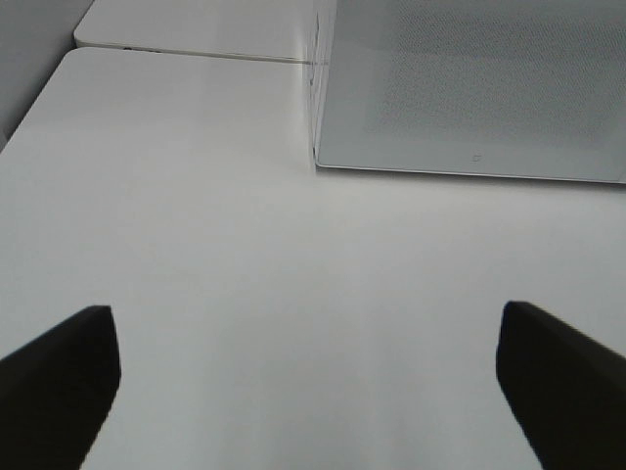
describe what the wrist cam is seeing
A bare white surface with a grey panel at the upper right and two dark gripper fingers at the lower left and right edges.

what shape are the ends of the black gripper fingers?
They taper to blunt, rounded tips.

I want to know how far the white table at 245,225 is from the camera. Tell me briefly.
Approximately 472 millimeters.

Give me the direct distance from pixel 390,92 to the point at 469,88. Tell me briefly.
Close to 73 millimeters.

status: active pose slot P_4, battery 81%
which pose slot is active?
The active pose slot is P_4.

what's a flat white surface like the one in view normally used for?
putting things on

